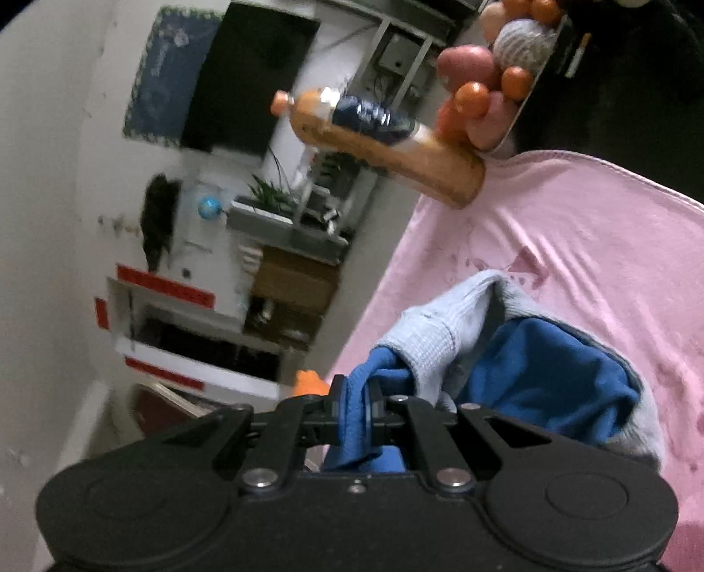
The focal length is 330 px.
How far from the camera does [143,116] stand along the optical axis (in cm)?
190.4

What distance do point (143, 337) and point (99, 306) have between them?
0.73 metres

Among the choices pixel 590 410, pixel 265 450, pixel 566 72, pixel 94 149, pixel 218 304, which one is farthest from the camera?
pixel 218 304

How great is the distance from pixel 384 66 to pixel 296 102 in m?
1.92

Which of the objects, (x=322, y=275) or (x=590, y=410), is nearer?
(x=590, y=410)

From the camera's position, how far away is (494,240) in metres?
0.34

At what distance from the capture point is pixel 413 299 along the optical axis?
0.49 metres

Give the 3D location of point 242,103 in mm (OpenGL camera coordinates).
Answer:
(-763, 1277, -1958)

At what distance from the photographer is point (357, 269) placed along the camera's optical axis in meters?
2.18

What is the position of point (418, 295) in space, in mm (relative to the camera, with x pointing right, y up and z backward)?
(96, -13, -475)

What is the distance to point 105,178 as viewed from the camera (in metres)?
2.12

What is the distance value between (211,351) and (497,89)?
3.99 metres

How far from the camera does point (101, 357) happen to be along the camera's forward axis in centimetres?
323.2

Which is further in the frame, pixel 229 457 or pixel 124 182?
pixel 124 182

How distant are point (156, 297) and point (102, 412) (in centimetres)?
201.1

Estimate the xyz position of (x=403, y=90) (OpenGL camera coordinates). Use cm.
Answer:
(32.4, 127.2, -184.6)

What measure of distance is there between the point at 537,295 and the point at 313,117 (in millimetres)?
306

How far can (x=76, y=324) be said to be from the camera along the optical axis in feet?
9.39

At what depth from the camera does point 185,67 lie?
1.75m

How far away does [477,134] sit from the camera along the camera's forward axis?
0.34m

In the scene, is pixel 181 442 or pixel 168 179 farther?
pixel 168 179

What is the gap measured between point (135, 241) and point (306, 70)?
2.00 metres

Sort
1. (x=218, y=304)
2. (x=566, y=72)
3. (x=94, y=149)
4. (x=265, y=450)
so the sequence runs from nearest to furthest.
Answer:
(x=265, y=450) → (x=566, y=72) → (x=94, y=149) → (x=218, y=304)
